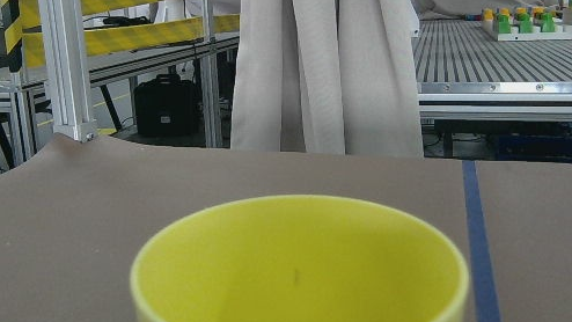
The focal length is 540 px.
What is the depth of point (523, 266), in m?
0.287
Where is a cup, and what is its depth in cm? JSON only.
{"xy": [272, 290], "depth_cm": 16.4}
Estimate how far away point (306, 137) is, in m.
1.037
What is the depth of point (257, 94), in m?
1.021
